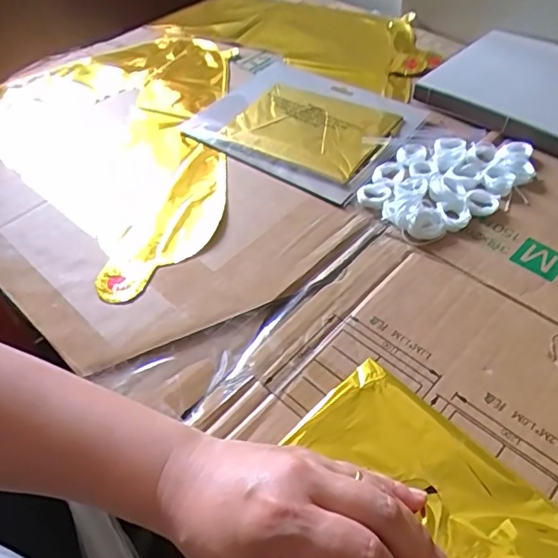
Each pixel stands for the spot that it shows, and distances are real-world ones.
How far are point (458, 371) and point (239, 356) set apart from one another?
0.14 meters

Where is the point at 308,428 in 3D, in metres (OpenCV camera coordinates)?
(0.017, 0.090, 0.309)

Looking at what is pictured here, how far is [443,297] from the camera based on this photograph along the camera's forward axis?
14.63 inches

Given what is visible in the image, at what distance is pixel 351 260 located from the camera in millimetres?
406

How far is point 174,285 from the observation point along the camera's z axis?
0.39 metres

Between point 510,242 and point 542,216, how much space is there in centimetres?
4.8

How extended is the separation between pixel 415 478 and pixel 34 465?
201mm

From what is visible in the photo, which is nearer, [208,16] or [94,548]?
[94,548]

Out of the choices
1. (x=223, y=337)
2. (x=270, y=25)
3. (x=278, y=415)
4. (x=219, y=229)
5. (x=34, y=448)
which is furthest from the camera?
(x=270, y=25)

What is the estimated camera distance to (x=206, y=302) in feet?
1.24

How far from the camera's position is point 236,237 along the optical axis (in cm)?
42.2

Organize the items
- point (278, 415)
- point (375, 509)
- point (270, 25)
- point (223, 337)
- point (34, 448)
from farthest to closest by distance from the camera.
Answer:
point (270, 25) > point (223, 337) > point (278, 415) > point (34, 448) > point (375, 509)

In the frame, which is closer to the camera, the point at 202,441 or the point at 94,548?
the point at 202,441

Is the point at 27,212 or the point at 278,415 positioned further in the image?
the point at 27,212

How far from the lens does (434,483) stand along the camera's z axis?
0.929ft

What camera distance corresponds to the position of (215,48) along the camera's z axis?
0.71 metres

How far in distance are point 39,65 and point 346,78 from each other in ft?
1.29

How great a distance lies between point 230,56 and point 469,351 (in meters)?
0.51

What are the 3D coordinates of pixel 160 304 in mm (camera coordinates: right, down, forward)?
(-87, 19, 379)

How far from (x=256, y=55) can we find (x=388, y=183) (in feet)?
1.09

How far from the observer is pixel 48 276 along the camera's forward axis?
40.6 cm

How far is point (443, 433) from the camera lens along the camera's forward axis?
0.970 feet

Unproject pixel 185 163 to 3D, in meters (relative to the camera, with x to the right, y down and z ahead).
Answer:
(-0.094, -0.116, 0.518)
